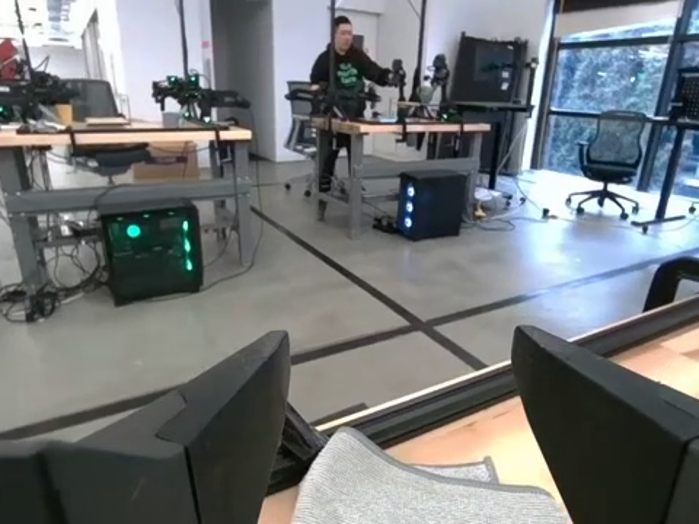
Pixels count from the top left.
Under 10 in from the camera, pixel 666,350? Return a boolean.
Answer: False
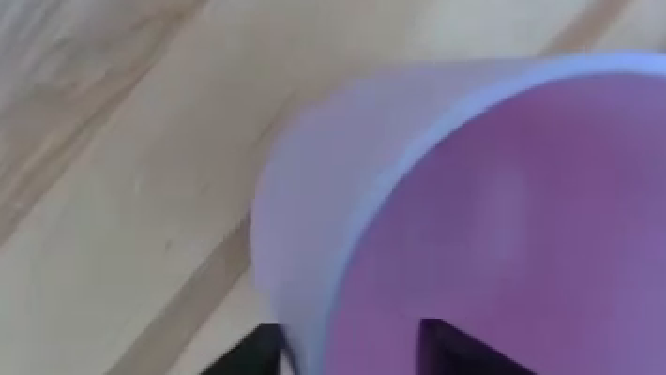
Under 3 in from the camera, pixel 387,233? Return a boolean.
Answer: False
